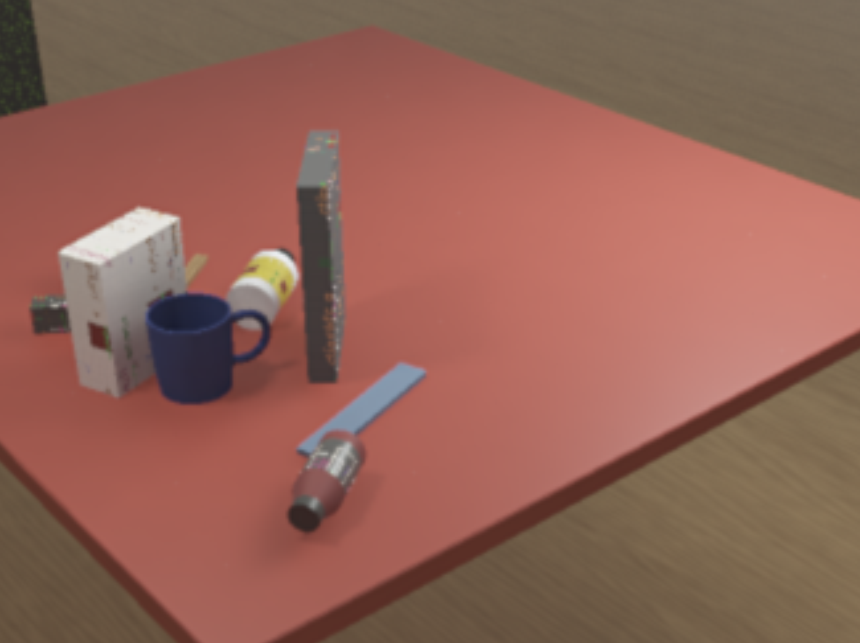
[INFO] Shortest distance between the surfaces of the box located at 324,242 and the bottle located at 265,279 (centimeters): 4
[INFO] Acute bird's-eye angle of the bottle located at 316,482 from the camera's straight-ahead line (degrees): 15
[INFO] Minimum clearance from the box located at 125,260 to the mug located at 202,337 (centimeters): 1
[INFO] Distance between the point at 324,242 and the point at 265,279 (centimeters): 19
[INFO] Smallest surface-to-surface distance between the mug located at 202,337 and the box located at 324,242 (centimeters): 4
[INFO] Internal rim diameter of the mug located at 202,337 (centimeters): 8
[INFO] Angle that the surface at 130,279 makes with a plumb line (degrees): 0
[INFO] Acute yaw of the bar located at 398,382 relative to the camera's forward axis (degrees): 31
